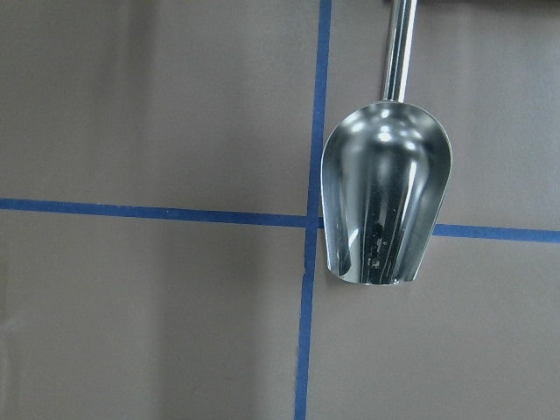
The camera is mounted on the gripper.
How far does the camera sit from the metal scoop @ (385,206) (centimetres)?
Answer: It's 31.8 cm away.
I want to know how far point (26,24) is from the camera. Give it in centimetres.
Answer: 36.5 cm from the camera.
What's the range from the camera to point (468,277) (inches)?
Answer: The camera is 13.4 in from point (468,277).
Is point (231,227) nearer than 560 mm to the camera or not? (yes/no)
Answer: yes
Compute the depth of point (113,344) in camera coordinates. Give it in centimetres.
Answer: I'd say 35.4 cm.
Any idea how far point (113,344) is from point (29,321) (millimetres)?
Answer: Roughly 79 mm.
